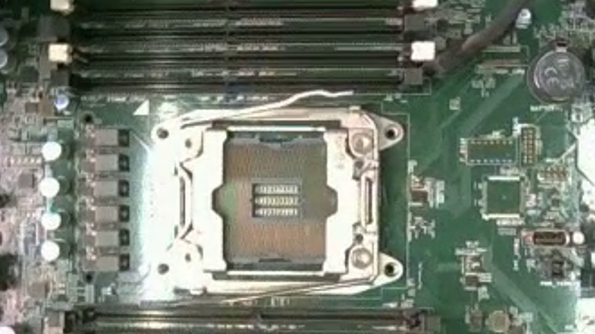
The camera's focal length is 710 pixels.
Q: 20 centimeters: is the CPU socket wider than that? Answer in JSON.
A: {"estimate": false}
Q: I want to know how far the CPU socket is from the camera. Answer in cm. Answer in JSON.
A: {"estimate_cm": 29.1}
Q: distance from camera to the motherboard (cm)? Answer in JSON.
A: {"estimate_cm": 29.2}
